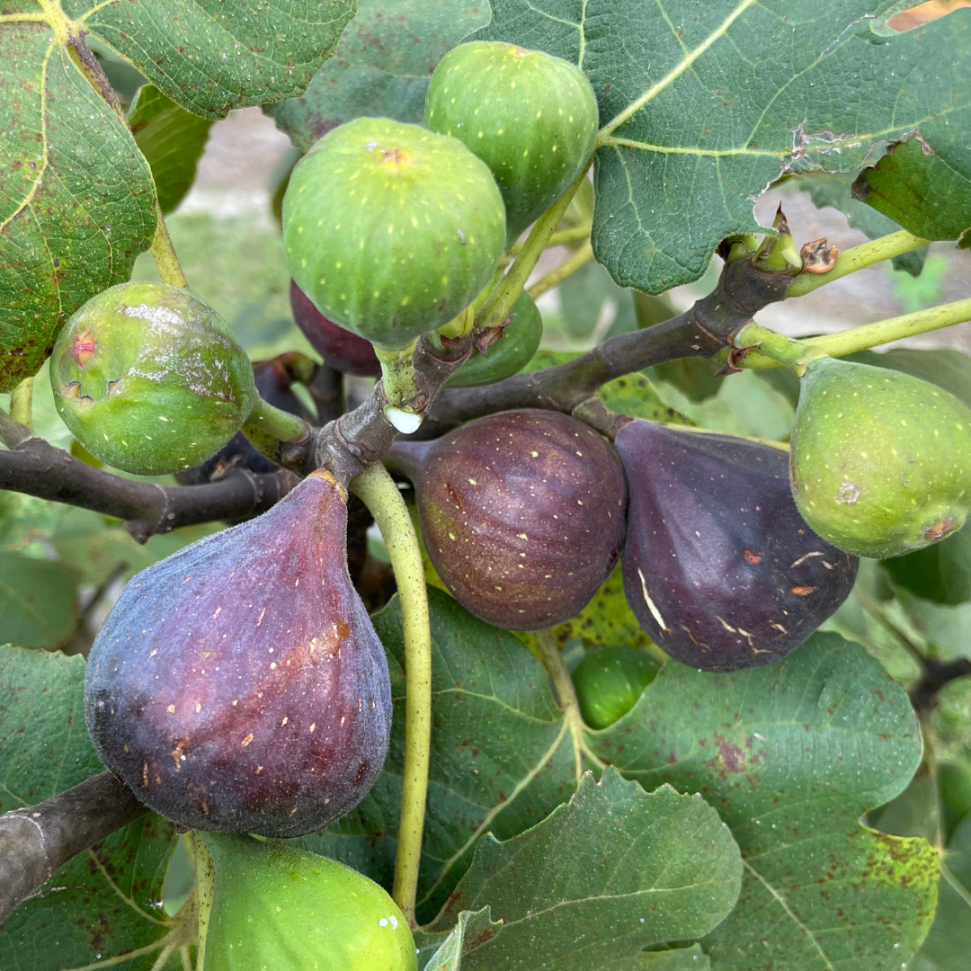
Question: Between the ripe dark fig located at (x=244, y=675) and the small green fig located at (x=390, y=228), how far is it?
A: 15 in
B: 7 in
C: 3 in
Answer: C

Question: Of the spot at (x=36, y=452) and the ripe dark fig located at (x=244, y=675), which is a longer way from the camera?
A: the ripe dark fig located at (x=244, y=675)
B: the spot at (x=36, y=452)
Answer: B

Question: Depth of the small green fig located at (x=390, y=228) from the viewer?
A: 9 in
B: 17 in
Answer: A

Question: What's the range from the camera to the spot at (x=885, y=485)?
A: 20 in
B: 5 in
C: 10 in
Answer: C

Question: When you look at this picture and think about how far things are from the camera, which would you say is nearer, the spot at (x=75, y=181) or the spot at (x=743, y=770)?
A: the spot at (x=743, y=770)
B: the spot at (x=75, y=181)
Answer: B

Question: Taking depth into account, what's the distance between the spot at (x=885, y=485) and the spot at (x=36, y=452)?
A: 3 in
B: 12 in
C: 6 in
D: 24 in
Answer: C

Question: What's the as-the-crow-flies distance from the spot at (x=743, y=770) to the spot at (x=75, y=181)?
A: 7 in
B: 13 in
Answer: A

